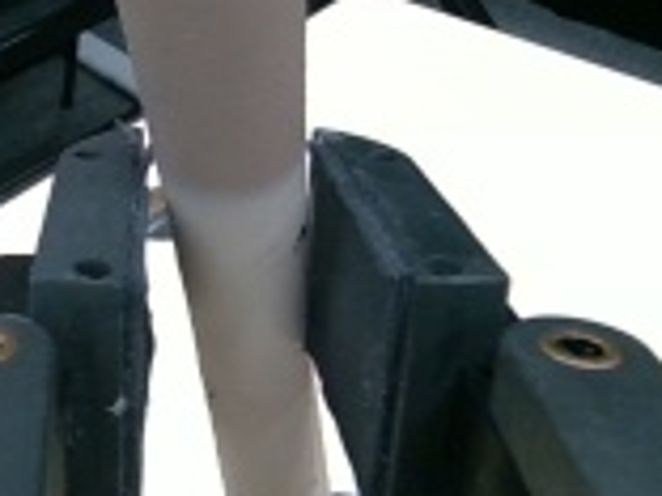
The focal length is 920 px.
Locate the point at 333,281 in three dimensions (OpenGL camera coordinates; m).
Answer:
(0.000, -0.003, -0.098)

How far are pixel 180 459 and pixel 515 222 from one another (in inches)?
8.27

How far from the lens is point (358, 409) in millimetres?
92

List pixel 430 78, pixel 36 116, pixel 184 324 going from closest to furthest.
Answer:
pixel 184 324 < pixel 430 78 < pixel 36 116

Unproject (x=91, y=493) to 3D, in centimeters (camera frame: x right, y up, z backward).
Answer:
(-2.2, -2.3, -8.3)

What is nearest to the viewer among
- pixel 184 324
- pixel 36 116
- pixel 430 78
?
pixel 184 324

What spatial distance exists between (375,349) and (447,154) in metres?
0.46

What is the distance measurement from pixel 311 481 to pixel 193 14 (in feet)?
0.24

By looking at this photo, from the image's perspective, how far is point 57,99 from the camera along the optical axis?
1818 mm

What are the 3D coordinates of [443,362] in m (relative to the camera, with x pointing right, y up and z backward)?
(0.009, -0.010, -0.085)

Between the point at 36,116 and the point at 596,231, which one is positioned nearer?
the point at 596,231

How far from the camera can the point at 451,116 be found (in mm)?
560

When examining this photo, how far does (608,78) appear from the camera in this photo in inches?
22.69

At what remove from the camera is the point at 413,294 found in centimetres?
8.2

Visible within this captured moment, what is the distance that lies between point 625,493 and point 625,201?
453mm

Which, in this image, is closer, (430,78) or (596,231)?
(596,231)

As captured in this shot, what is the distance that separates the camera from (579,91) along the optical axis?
22.40 inches

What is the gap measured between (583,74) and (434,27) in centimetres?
10.6

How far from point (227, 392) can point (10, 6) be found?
1.21m

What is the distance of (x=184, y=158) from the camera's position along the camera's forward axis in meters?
0.09

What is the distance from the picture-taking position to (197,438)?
1.324 feet

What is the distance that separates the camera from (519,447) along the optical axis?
77mm
